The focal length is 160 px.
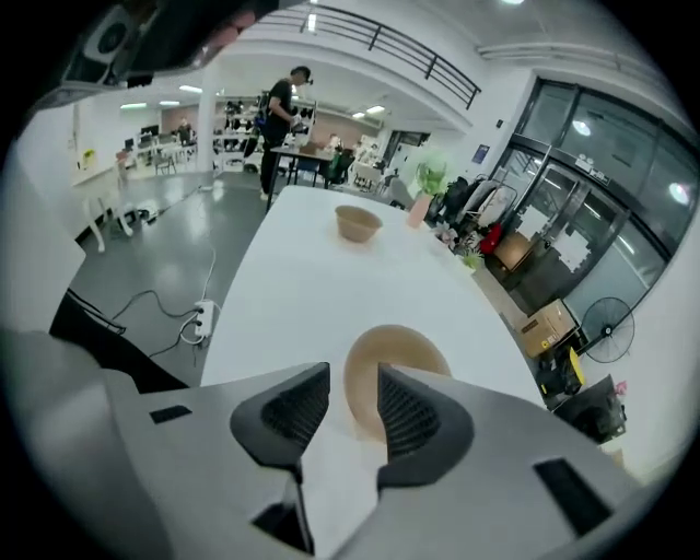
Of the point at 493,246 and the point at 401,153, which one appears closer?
the point at 493,246

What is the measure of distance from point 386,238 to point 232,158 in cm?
549.3

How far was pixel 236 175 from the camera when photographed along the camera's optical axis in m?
2.621

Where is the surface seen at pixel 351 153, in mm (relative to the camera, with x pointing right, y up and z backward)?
(-69, 2902, -3146)

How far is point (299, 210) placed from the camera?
429 millimetres

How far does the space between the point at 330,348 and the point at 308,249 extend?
0.657 ft

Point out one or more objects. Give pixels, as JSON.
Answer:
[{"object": "person", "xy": [287, 103]}]

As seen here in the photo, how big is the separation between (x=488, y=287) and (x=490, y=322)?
2.911m

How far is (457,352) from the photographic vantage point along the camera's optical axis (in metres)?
0.251

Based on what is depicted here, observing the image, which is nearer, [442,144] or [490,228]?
[490,228]

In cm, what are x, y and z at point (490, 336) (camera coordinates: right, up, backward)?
(30.3, -11.7, -30.2)

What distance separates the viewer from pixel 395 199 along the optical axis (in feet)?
4.723

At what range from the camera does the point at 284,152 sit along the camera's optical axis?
1.364 m

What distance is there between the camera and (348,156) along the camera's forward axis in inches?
124.27

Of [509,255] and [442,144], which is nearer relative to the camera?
[509,255]

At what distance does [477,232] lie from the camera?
2.834 m

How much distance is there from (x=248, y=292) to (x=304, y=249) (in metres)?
0.138

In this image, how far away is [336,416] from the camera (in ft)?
0.487
